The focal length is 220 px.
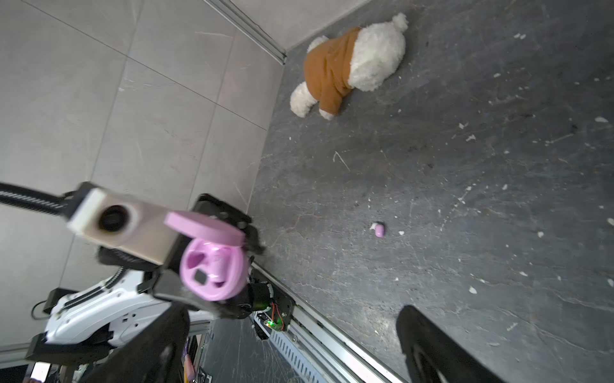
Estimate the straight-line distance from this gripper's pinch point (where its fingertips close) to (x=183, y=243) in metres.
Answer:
0.142

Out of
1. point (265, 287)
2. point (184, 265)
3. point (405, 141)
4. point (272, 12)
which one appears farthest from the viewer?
point (272, 12)

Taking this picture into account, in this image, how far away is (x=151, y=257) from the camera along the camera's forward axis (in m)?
0.197

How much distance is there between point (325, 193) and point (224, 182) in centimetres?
43.8

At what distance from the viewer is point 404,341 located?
0.092 metres

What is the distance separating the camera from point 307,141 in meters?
0.604

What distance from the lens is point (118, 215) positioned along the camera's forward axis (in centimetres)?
15.9

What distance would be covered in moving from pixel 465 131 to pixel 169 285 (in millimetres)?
426

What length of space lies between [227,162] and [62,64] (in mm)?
457

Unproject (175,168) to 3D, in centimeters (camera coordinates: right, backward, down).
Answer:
(-38.0, -68.9, -7.0)

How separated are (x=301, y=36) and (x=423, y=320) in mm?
881

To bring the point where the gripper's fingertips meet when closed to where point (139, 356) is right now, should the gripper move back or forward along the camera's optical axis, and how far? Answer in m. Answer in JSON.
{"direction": "back", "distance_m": 0.027}

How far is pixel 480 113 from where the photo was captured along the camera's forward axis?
0.319 m

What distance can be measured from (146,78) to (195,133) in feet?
0.602

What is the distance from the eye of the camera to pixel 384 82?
45.5 centimetres

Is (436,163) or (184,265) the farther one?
(436,163)

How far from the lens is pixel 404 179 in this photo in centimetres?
38.1

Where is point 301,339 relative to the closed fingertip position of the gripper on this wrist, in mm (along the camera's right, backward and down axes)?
(17, -372, 249)

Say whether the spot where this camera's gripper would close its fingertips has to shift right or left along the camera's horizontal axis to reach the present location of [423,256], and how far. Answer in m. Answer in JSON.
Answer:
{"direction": "right", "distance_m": 0.203}

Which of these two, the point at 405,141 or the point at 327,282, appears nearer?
the point at 405,141

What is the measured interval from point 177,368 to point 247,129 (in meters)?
0.805

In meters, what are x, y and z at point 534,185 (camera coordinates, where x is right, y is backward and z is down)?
(0.295, -0.262, -0.008)

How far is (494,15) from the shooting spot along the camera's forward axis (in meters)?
0.333

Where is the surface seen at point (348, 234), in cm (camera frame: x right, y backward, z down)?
(11.1, -44.1, 8.3)

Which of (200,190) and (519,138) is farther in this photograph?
(200,190)

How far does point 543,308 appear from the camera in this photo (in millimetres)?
238

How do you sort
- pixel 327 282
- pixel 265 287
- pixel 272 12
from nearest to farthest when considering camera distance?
pixel 327 282 → pixel 265 287 → pixel 272 12
